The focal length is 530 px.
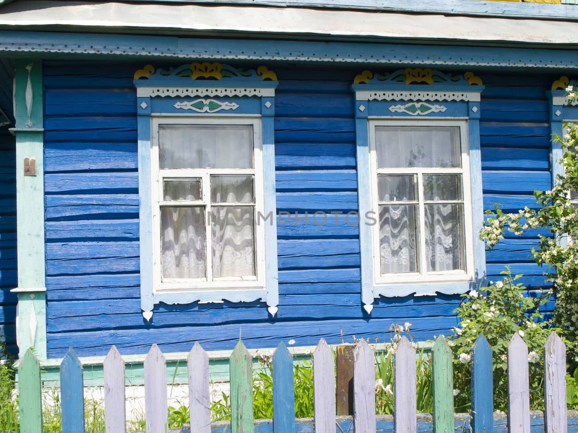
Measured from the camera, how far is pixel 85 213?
14.6 feet

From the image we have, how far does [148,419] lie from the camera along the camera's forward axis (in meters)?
2.49

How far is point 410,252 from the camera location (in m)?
5.03

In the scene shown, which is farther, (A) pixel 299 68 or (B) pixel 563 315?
(A) pixel 299 68

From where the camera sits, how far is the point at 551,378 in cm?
271

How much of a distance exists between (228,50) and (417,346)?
295 centimetres

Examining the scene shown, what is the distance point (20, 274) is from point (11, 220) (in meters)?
2.13

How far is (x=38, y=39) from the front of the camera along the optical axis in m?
4.09

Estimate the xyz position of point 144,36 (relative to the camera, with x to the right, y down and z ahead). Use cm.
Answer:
(-117, -146, 425)

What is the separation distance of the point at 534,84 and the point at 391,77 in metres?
1.46

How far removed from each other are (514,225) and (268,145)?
214cm

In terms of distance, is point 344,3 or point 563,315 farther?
point 344,3

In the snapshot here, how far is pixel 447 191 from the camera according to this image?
508 centimetres

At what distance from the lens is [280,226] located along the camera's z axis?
4710mm

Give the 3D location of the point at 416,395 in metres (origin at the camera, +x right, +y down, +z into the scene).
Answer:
(0.67, 0.95, 2.80)

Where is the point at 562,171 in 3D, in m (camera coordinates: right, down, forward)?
(2.62, -0.43, 5.08)

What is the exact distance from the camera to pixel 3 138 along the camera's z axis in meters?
6.23

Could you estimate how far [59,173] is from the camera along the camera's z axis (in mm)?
4434

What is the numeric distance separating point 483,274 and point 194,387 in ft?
10.8

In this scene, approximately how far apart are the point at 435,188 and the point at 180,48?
2.66 m
